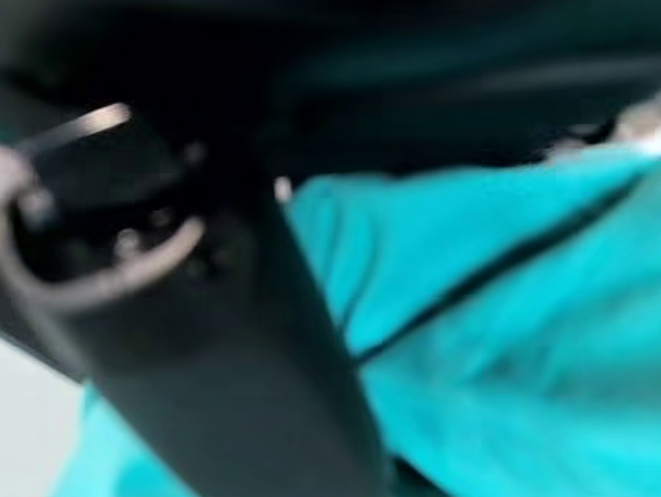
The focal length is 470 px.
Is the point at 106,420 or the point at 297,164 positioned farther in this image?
the point at 106,420

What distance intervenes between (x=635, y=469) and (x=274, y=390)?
6.2 centimetres

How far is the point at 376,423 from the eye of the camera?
7.6 cm

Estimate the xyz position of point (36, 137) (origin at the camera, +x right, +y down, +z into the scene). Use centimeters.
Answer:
(-3.0, -1.1, 5.3)

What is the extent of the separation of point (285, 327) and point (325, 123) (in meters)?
0.027

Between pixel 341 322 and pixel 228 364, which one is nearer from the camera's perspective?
pixel 228 364

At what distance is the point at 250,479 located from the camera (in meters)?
0.071

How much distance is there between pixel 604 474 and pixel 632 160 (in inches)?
2.22

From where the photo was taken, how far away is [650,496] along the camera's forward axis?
70 millimetres

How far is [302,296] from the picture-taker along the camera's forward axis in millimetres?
63

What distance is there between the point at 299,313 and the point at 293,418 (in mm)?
17

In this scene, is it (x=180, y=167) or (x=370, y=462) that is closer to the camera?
(x=180, y=167)

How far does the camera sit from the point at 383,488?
0.264ft

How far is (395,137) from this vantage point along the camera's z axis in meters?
0.066

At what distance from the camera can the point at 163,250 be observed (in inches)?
2.15

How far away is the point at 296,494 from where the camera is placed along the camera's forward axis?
0.075m

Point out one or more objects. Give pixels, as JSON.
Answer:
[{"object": "teal cloth", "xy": [630, 364]}]

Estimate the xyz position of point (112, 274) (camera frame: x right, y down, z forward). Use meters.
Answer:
(-0.024, 0.003, 0.055)
